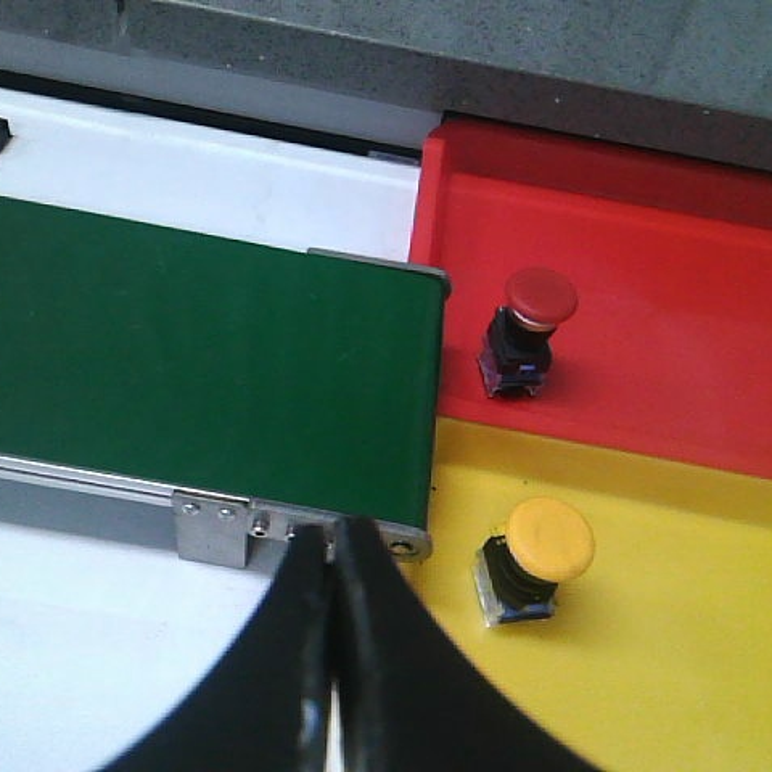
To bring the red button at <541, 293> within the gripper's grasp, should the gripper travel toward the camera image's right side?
yes
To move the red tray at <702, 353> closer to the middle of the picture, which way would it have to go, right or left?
left
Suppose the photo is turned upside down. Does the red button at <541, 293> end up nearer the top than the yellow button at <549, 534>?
no
